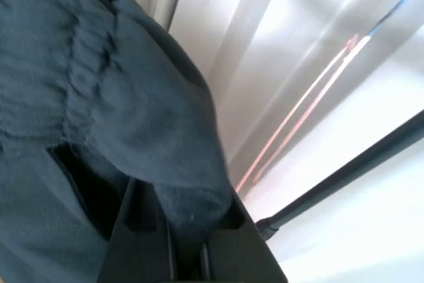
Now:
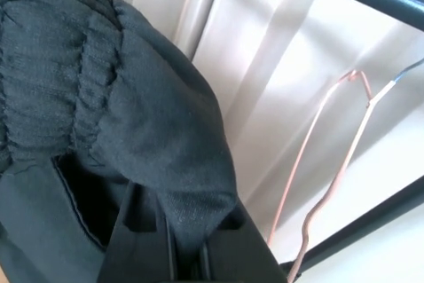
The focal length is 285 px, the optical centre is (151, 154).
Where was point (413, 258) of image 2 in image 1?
[389, 202]
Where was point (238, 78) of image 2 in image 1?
[222, 29]
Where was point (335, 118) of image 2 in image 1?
[318, 68]
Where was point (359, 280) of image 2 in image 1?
[339, 226]
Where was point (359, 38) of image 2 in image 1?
out of view
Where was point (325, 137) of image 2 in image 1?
[307, 88]
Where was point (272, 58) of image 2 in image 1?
[253, 5]
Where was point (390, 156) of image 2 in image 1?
[371, 104]
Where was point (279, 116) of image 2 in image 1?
[262, 69]
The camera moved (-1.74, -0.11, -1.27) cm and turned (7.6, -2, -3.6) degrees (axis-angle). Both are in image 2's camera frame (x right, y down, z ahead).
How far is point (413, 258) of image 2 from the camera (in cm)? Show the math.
In image 1: (389, 202)
Lens distortion: too large to triangulate
Estimated depth ≈ 55.9 cm
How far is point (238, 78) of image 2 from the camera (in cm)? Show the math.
In image 1: (222, 29)
Lens distortion: small
Without the rotation = (222, 29) rotated by (-7.6, 2, 3.6) degrees = (235, 76)
Disparity in x = 235 − 238 = -3 px, too small to triangulate
Estimated depth ≈ 72.1 cm
